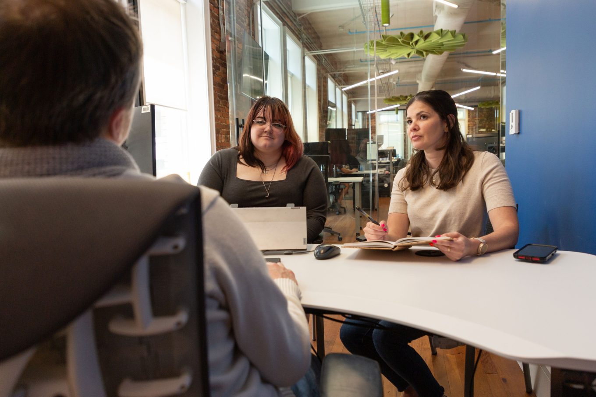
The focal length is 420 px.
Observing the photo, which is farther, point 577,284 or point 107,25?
point 577,284

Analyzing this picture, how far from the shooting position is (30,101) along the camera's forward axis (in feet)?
1.70

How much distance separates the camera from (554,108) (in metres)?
1.97

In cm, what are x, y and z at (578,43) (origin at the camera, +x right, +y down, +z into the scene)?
(113, -62, 169)

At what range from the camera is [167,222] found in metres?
0.45

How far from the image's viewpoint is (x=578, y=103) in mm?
1711

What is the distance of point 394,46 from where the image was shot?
5.82 m

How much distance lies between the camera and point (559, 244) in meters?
2.01

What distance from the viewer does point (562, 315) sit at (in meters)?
0.93

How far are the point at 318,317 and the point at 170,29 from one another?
4619 mm

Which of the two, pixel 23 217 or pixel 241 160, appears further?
pixel 241 160

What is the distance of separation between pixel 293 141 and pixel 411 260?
1.15m

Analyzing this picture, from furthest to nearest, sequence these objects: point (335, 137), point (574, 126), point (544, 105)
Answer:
1. point (335, 137)
2. point (544, 105)
3. point (574, 126)

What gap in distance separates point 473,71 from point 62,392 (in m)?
11.5

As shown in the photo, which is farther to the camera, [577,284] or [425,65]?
[425,65]

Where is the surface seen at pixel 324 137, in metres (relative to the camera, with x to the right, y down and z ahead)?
(0.36, -0.83, 5.73)

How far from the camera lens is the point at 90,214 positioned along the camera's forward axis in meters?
0.44

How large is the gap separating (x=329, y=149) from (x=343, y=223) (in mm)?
1096

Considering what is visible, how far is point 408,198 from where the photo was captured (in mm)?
1953

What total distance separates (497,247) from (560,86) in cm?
90

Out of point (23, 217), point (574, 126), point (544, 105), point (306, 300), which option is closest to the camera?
point (23, 217)

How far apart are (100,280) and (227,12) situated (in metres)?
5.75

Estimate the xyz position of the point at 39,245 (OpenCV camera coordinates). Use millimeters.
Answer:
(-268, 49, 437)
